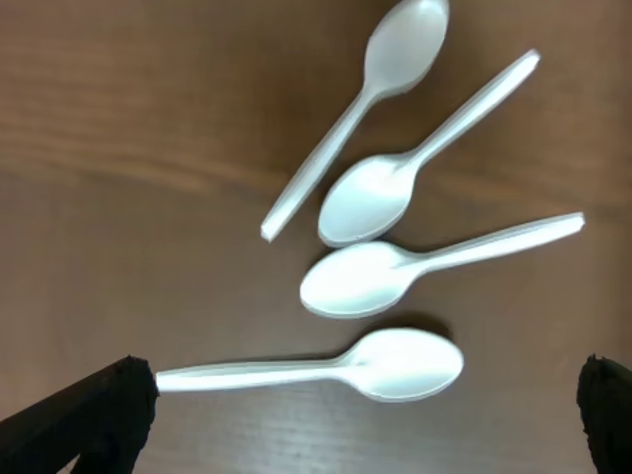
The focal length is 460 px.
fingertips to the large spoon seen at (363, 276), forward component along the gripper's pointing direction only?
14.2 centimeters

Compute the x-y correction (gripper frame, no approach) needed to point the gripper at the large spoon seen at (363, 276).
0.1 centimeters to the right; 6.5 centimeters down

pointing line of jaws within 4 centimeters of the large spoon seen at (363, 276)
Nope

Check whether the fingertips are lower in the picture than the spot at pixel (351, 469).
Nope

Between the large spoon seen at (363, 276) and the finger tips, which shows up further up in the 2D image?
The large spoon seen at (363, 276)

